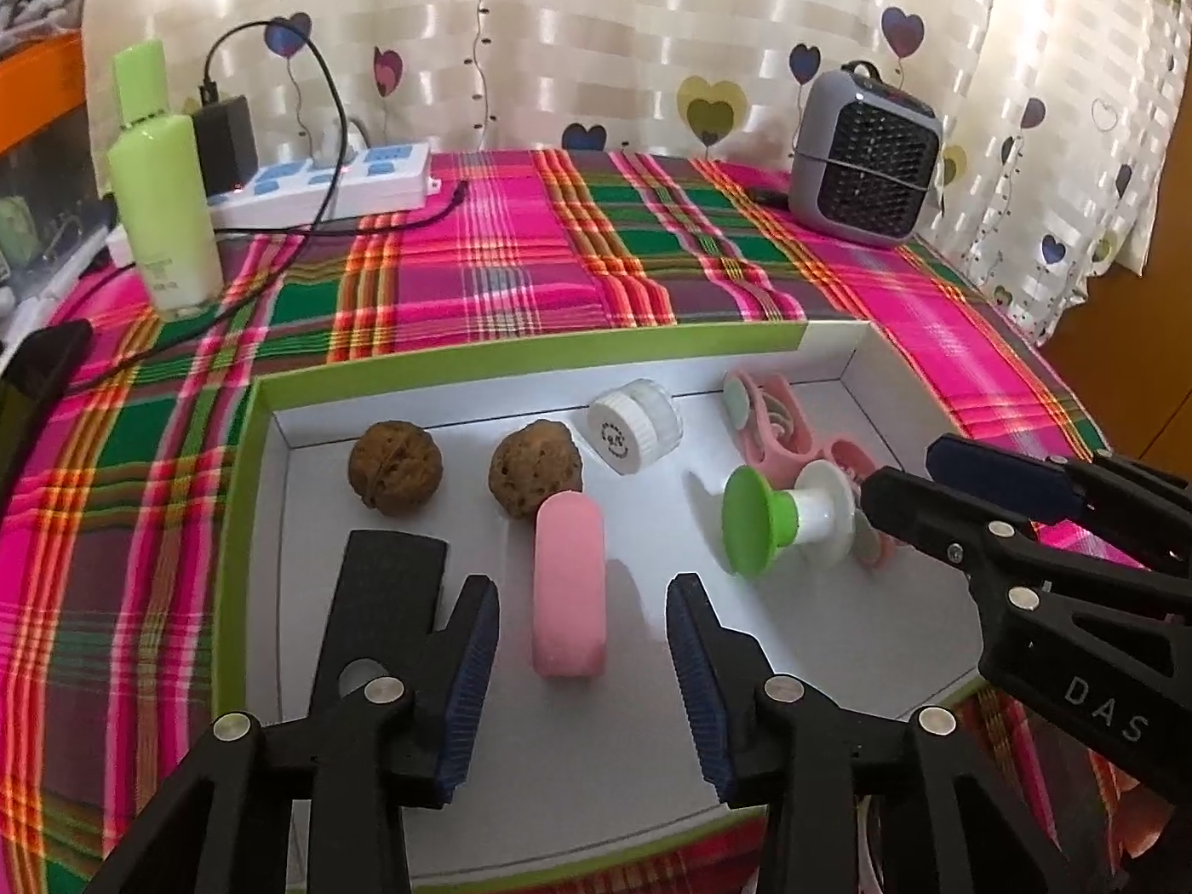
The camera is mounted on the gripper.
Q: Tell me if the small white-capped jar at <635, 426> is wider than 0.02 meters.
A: Yep.
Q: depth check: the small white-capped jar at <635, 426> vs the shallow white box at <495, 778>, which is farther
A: The small white-capped jar.
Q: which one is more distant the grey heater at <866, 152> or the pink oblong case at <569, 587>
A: The grey heater.
